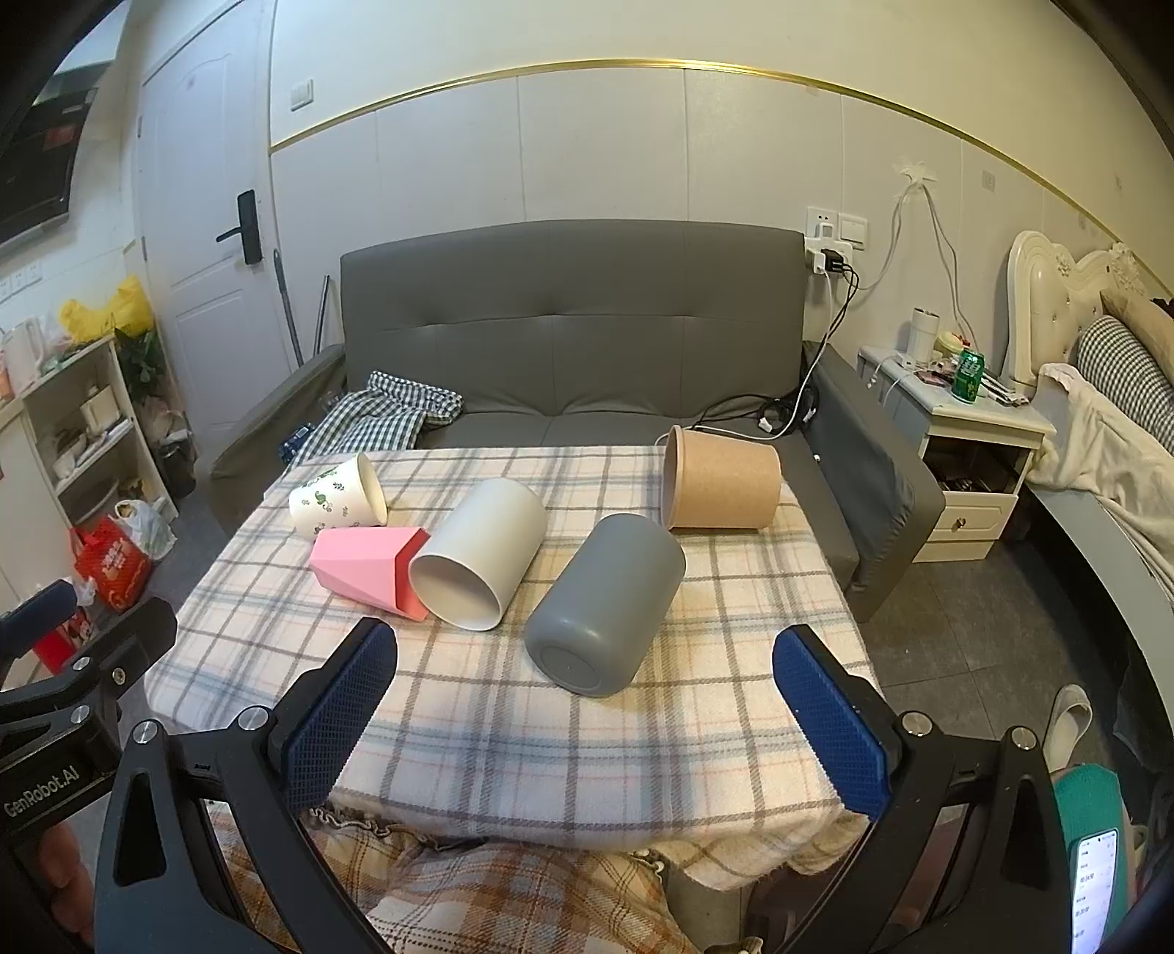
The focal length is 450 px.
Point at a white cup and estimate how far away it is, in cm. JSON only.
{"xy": [503, 508], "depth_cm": 31.8}
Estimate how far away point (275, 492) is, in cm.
45.6
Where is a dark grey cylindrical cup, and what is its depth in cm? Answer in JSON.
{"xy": [593, 627], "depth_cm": 22.9}
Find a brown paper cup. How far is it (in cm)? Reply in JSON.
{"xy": [719, 481], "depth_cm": 34.0}
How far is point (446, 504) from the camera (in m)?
0.430
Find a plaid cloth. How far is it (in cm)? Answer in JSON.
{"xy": [695, 763], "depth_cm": 21.6}
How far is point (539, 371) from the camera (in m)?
1.031
